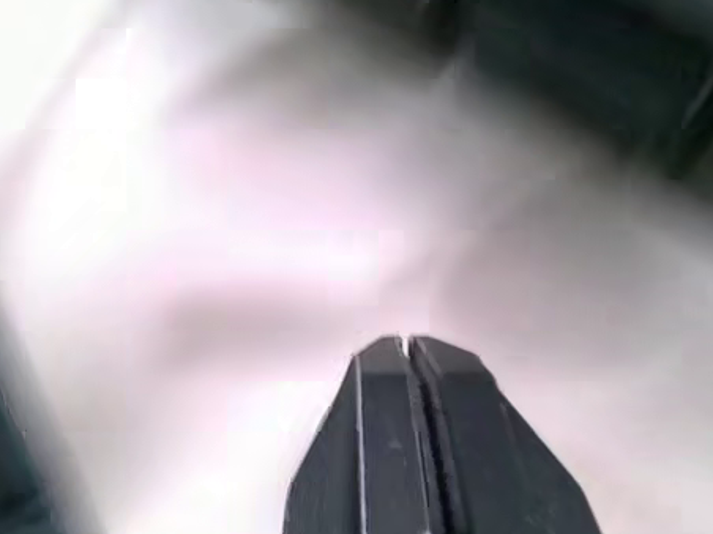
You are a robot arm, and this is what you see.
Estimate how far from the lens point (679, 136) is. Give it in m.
around 0.110 m
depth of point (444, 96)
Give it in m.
around 0.133 m
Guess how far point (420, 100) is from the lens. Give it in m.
around 0.134 m
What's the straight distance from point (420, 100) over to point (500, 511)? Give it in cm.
around 9.5 cm
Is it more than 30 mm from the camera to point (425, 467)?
yes
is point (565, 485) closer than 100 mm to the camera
yes
